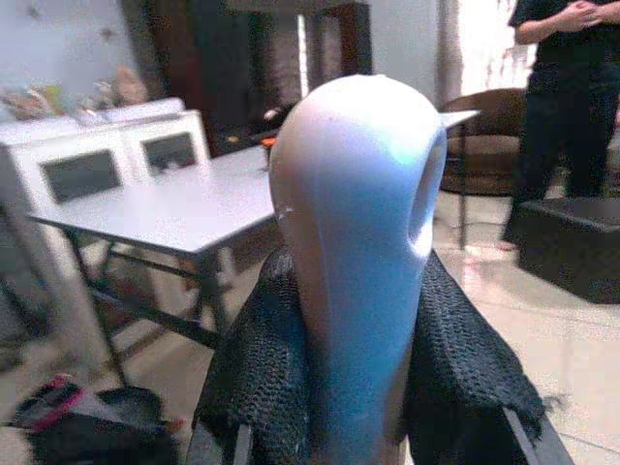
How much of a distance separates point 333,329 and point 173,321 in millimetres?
846

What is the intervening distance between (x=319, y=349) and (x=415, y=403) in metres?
0.020

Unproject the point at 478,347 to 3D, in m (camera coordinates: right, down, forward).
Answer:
(0.026, 0.018, 0.061)

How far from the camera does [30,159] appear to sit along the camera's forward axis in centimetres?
106.5

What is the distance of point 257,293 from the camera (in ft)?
0.225

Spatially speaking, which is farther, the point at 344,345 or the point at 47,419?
the point at 47,419

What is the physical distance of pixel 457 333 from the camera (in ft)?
0.204

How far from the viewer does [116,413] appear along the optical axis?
0.954m

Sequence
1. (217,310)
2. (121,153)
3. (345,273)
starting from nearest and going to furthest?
(345,273) < (217,310) < (121,153)

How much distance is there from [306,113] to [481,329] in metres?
0.045

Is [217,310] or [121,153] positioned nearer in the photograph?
[217,310]

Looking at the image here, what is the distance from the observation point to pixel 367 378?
6.3cm

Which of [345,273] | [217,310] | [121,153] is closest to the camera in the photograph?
[345,273]

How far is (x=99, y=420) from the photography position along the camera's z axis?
2.760 feet

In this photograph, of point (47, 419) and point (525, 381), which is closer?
point (525, 381)

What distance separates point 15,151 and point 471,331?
1.288m

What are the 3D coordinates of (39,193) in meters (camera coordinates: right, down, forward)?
(-0.762, -0.112, 1.089)

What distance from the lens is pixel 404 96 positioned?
0.062 meters

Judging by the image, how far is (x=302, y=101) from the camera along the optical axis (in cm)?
6.6

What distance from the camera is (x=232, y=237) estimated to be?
2.161ft

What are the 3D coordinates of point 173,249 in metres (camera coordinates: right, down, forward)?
(-0.220, 0.025, 0.622)

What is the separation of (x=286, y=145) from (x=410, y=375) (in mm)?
43
